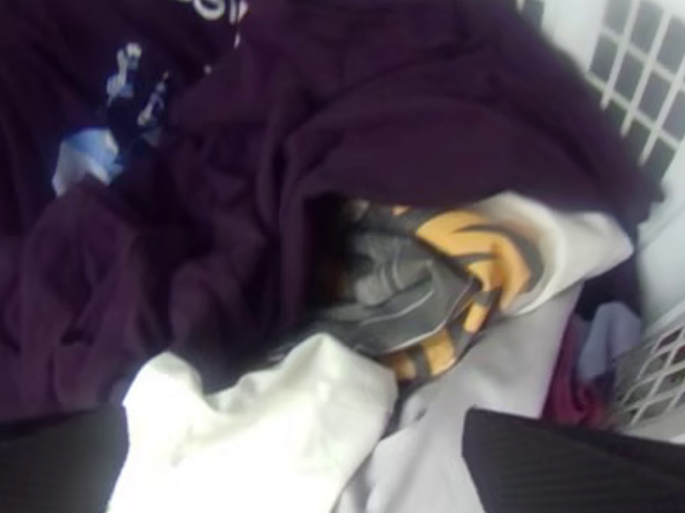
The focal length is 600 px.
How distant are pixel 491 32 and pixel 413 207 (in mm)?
136

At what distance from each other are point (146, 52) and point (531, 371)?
28.9 cm

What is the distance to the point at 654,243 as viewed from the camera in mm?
369

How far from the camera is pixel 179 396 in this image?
0.729ft

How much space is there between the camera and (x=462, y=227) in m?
0.307

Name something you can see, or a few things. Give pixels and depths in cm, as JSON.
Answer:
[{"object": "dark purple garment", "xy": [439, 104], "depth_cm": 31.8}, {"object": "crumpled grey-and-orange patterned cloth", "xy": [484, 253], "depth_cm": 29.9}, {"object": "pale grey cloth", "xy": [432, 487], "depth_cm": 25.1}, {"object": "white cloth", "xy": [240, 503], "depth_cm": 22.9}]

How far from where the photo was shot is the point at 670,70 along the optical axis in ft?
0.982

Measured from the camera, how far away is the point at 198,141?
37.7 centimetres

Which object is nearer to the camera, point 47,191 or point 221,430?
point 221,430

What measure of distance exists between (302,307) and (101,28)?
20.0cm

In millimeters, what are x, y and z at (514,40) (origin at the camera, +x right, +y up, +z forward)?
(111, 137, 354)

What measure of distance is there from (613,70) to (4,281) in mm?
394

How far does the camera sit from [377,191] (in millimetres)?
302

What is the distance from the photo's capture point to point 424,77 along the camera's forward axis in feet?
1.108

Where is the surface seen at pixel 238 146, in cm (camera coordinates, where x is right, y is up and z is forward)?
(-6.3, 6.8, 35.9)

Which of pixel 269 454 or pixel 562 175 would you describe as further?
pixel 562 175

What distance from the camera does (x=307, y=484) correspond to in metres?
0.232

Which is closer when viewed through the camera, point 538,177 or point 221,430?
point 221,430
